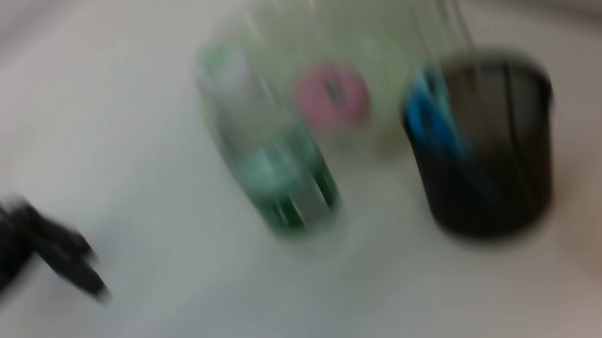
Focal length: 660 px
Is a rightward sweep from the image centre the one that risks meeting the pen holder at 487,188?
yes
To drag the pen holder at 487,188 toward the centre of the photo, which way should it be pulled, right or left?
left
